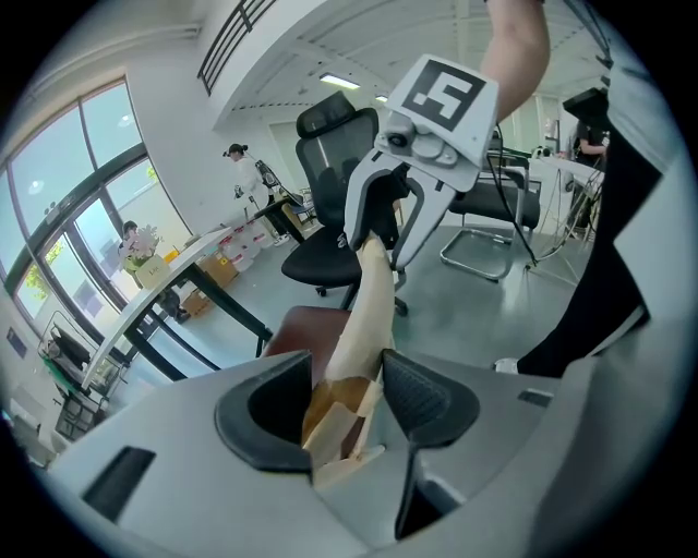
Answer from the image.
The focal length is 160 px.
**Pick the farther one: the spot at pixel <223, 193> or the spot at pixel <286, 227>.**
The spot at pixel <223, 193>.

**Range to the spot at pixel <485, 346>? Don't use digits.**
Fifty-seven centimetres.

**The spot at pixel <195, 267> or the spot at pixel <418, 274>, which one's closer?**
The spot at pixel <195, 267>.

